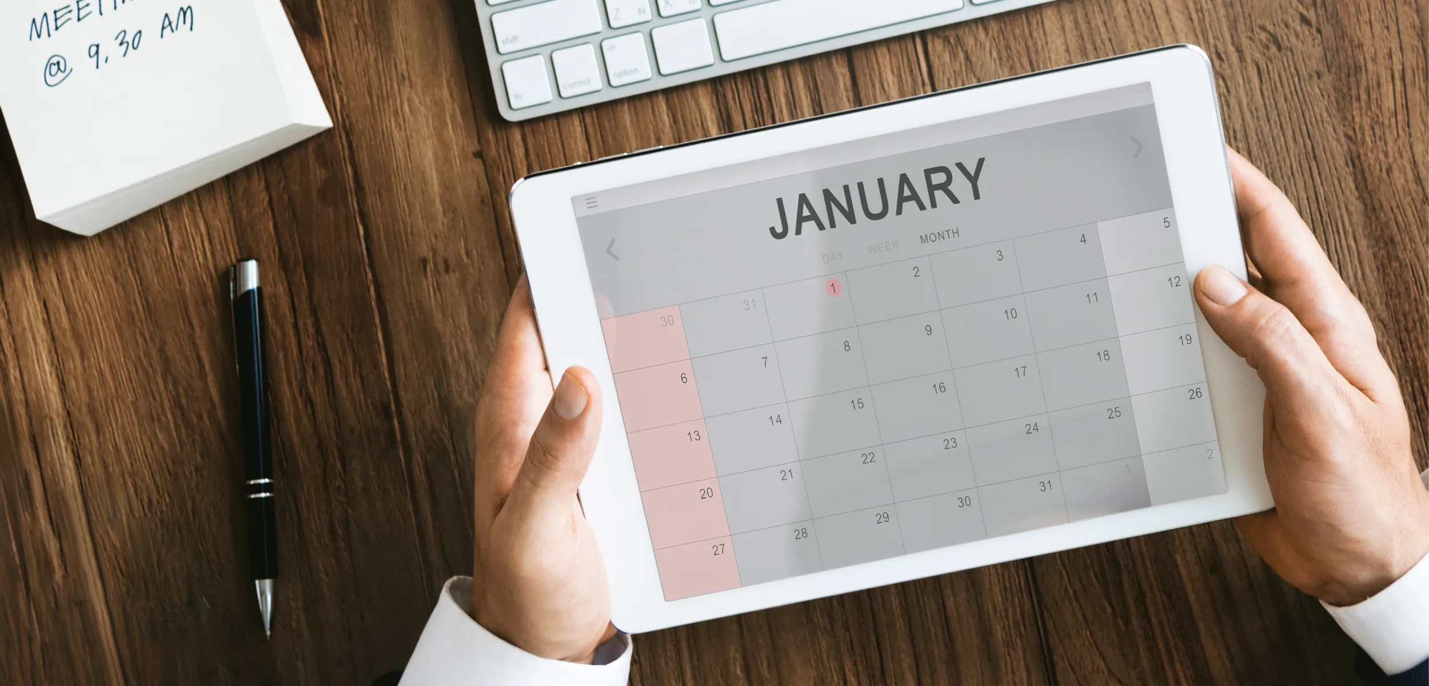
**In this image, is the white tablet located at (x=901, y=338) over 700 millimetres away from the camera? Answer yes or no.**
No.

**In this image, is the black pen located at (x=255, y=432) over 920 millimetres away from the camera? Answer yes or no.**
No.

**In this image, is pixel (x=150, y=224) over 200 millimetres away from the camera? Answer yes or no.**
Yes.

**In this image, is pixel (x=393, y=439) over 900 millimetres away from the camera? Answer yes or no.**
No.

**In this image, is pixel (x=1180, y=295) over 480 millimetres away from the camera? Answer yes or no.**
No.

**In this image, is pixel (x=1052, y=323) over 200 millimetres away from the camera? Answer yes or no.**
Yes.

